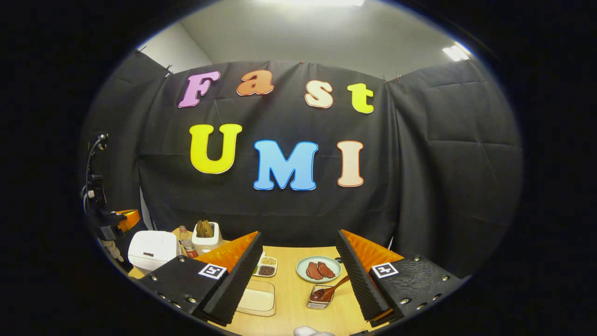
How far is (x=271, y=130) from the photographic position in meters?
0.806

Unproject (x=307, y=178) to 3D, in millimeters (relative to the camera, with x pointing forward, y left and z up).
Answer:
(833, -42, -45)

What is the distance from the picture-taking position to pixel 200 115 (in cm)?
72.3

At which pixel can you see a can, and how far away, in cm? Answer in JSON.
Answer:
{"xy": [189, 247], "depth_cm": 42.3}

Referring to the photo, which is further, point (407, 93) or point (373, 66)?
point (373, 66)

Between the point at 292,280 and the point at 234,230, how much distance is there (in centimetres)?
49.7

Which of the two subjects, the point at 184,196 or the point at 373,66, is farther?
the point at 373,66

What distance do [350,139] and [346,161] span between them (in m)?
0.161

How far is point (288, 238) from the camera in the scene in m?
0.821

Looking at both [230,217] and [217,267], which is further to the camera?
[230,217]

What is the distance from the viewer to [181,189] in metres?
0.713

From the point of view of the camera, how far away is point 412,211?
2.154 feet

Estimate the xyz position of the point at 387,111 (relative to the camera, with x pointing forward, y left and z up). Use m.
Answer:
(0.918, -0.669, 0.512)

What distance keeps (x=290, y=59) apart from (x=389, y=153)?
3.664 ft

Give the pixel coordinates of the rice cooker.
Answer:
[151,247]

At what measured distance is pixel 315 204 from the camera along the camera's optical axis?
2.746ft

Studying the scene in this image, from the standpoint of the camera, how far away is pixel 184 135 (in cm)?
70.0

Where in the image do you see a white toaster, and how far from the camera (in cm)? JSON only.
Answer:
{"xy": [205, 235], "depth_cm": 49.3}

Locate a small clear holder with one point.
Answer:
(317, 304)

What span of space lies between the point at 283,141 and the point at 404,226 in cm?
90.8

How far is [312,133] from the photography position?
2.752 feet
